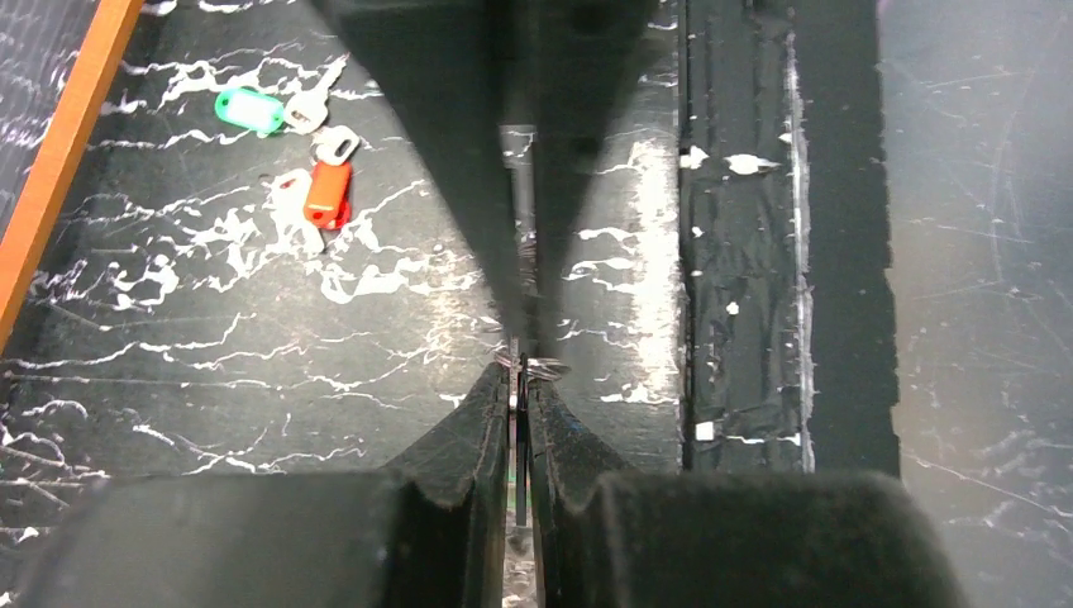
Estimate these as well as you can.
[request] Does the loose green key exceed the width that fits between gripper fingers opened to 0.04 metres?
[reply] no
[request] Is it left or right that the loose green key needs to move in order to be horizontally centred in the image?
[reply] right
